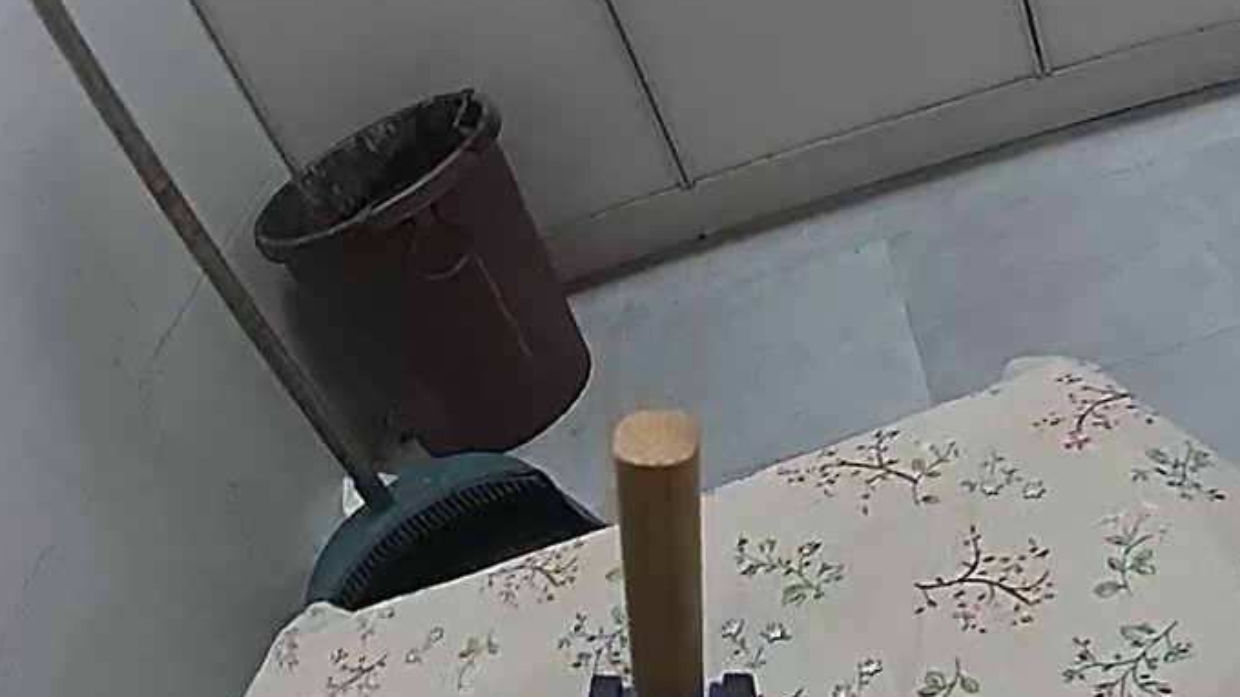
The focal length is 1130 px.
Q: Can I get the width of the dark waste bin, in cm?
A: 22.0
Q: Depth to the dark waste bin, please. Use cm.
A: 96.8
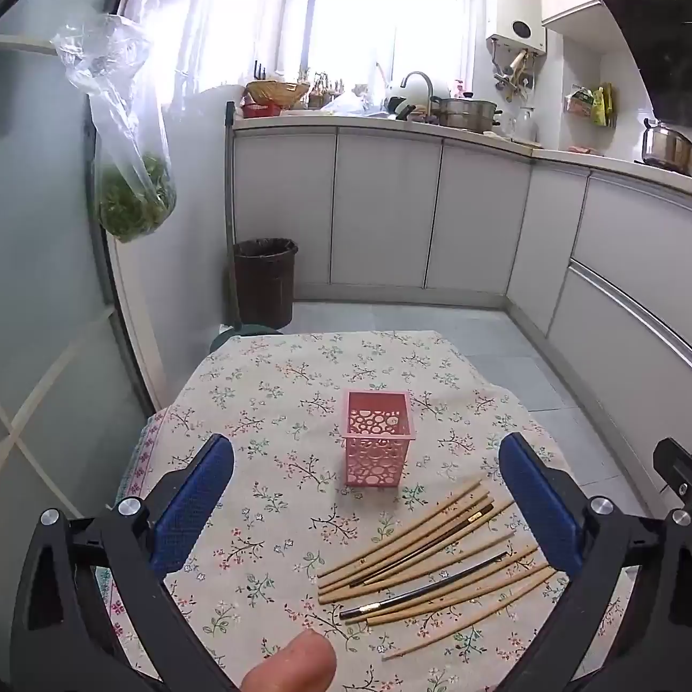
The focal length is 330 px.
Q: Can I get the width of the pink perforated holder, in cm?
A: 7.3
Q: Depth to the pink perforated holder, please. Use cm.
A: 35.5
